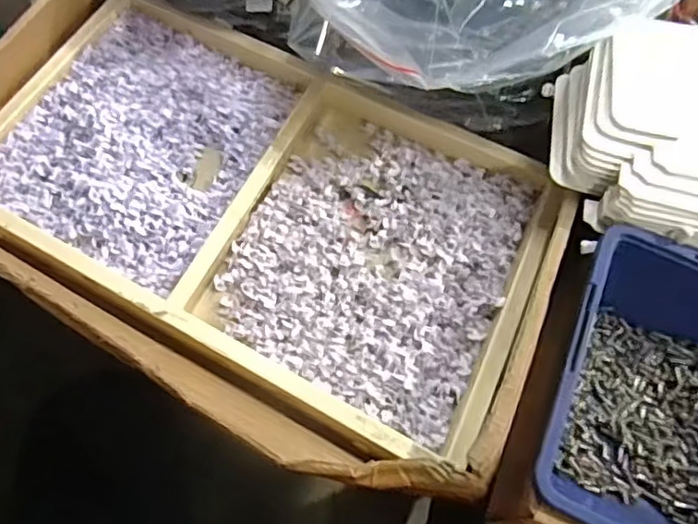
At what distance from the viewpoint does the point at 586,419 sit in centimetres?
33.0

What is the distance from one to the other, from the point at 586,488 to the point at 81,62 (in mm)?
374

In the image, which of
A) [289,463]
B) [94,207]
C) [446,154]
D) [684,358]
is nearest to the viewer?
[289,463]

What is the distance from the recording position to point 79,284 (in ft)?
1.00

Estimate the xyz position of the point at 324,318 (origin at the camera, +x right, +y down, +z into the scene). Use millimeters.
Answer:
(-15, 30, 329)

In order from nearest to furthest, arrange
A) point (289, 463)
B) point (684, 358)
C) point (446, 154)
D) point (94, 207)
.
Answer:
point (289, 463) → point (94, 207) → point (684, 358) → point (446, 154)

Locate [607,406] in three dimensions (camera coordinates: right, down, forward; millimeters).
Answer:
(129, 72, 336)

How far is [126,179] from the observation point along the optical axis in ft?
1.07

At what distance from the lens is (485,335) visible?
0.33 meters

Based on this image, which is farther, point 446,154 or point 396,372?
point 446,154

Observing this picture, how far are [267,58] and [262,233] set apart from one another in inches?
5.02

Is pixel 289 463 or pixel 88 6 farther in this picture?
pixel 88 6

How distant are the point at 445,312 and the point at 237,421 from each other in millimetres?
127

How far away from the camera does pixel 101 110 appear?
1.089 ft

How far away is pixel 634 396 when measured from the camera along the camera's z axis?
0.34m

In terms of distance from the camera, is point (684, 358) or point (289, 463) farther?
point (684, 358)

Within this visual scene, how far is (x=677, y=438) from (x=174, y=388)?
25.3 centimetres

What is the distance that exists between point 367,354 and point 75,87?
9.61 inches

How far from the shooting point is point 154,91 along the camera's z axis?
0.35 meters

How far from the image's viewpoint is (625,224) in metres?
0.32

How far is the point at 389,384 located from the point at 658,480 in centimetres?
13.3

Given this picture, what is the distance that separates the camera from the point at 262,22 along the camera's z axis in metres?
0.38

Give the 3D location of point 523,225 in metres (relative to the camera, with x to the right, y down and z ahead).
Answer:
(0.100, -0.023, 0.373)
